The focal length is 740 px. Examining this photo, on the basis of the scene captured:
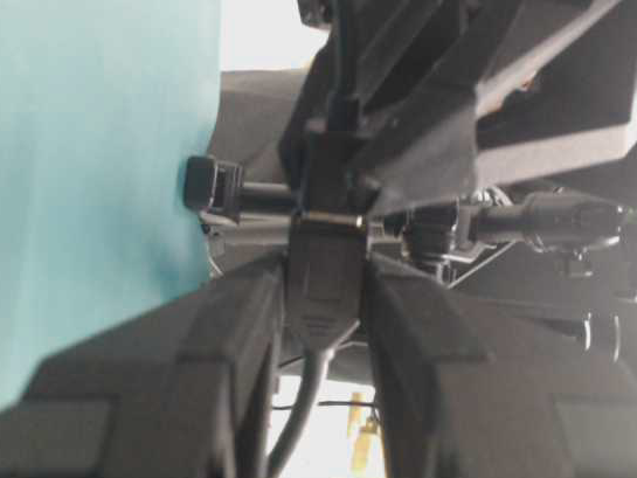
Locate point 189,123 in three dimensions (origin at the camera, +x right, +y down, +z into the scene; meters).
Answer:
(-0.087, -0.078, 0.500)

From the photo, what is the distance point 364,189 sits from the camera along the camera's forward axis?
15.0 cm

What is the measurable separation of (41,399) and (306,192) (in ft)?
0.295

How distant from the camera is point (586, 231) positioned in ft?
1.574

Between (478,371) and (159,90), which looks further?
(159,90)

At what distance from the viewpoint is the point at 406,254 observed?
52.8cm

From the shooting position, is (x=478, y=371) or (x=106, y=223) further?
(x=106, y=223)

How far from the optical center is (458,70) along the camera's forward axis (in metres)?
0.139

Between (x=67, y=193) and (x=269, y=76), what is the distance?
2.642 ft

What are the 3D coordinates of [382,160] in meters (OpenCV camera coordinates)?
(0.011, -0.014, 0.130)

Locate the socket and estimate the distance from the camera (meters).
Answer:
[325,278], 0.157 meters

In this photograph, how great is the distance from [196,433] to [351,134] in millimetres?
85

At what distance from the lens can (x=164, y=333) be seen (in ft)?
0.300

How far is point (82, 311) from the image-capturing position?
1.317 feet

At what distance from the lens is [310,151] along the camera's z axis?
0.155m

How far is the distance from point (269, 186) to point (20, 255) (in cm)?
22.6

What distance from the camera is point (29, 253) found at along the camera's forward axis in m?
0.357

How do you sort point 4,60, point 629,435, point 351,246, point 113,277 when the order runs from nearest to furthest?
point 629,435 < point 351,246 < point 4,60 < point 113,277
